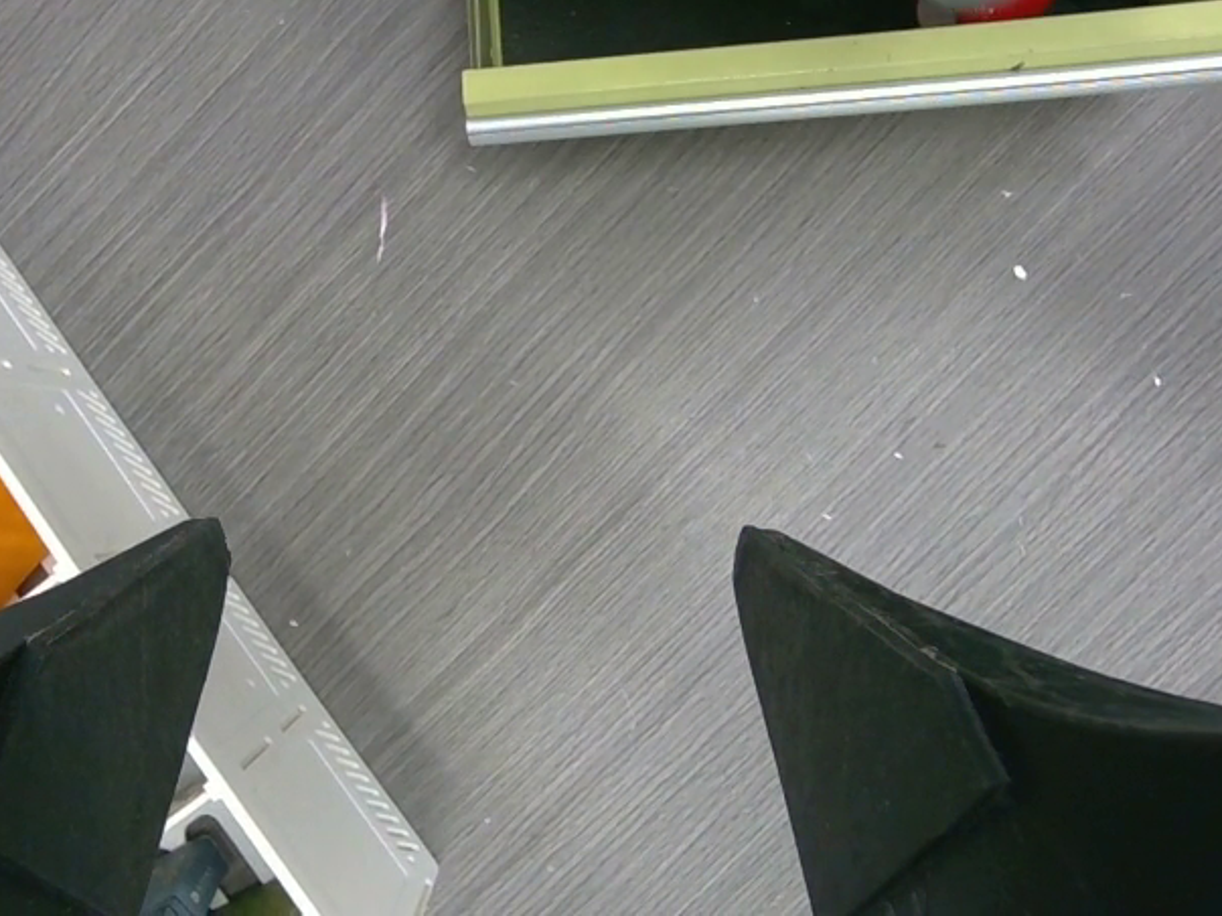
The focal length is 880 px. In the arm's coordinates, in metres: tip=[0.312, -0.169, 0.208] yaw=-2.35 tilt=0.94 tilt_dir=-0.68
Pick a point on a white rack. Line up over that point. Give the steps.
White rack: pixel (298, 803)
Spot straight below the gripper: (543, 507)
Gap right in the picture ≈ -0.078 m
Gap up in the picture ≈ -0.096 m
Picture right, in the arm's axes = (cos(yaw), sin(yaw)) = (cos(-2.35), sin(-2.35)) = (-0.703, -0.711)
Picture up, in the arm's axes = (-sin(yaw), cos(yaw)) = (0.711, -0.703)
Move = gap right × picture right + gap up × picture up = -0.078 × (-0.703, -0.711) + (-0.096) × (0.711, -0.703) = (-0.013, 0.123) m
Goal = tip + move = (0.312, -0.169) + (-0.013, 0.123) = (0.299, -0.046) m
Distance to move = √((-0.013)² + 0.123²) = 0.124 m
Lined up to begin with (within 0.02 m)? 0.124 ≥ 0.02, so no
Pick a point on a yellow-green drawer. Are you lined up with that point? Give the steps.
Yellow-green drawer: pixel (1216, 29)
Spot straight below the gripper: (543, 507)
Gap right in the picture ≈ 0.195 m
Gap up in the picture ≈ 0.138 m
Picture right, in the arm's axes = (cos(yaw), sin(yaw)) = (cos(-2.35), sin(-2.35)) = (-0.703, -0.711)
Picture up, in the arm's axes = (-sin(yaw), cos(yaw)) = (0.711, -0.703)
Move = gap right × picture right + gap up × picture up = 0.195 × (-0.703, -0.711) + 0.138 × (0.711, -0.703) = (-0.039, -0.236) m
Goal = tip + move = (0.312, -0.169) + (-0.039, -0.236) = (0.273, -0.405) m
Distance to move = √((-0.039)² + (-0.236)²) = 0.239 m
Lined up (within 0.02 m)? 0.239 ≥ 0.02, so no
